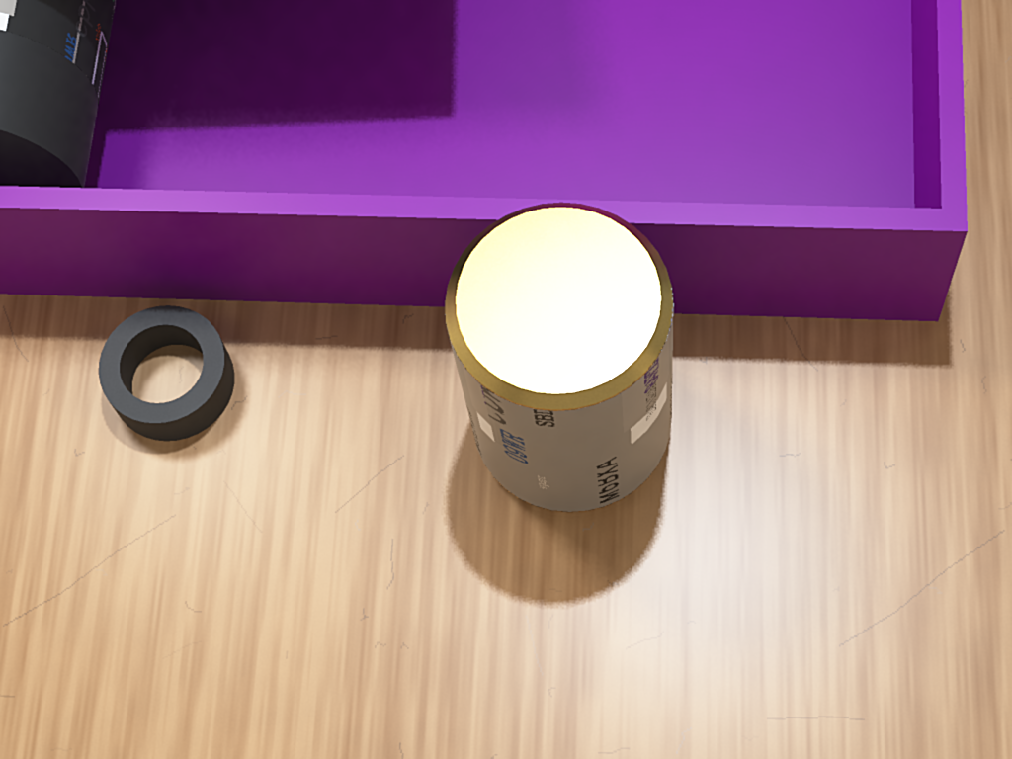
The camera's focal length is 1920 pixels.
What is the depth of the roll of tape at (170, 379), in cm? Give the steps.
Real size ≈ 5.2 cm
Opposite edges: (132, 315), (201, 431)
Size in the image = √((201 − 132)² + (431 − 315)²) = 135 px
Depth = focal length × real size ÷ size in the image = 1920 × 5.2 ÷ 135 = 74.0 cm
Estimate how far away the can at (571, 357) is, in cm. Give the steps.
Real size ≈ 7.2 cm
Opposite edges: (455, 357), (672, 357)
Size in the image = 672 − 455 = 217 px
Depth = focal length × real size ÷ size in the image = 1920 × 7.2 ÷ 217 = 63.7 cm
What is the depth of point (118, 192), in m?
0.685
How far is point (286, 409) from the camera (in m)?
0.729
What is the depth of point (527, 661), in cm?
68.5
